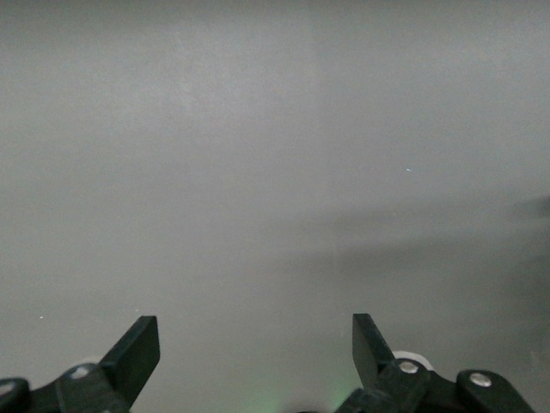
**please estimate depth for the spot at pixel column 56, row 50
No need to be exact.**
52 cm

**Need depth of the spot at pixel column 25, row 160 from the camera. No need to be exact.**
56 cm

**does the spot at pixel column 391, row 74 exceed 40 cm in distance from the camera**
yes

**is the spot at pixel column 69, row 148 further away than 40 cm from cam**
yes

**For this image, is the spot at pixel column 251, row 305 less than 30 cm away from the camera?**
no

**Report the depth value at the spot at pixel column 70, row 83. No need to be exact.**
54 cm

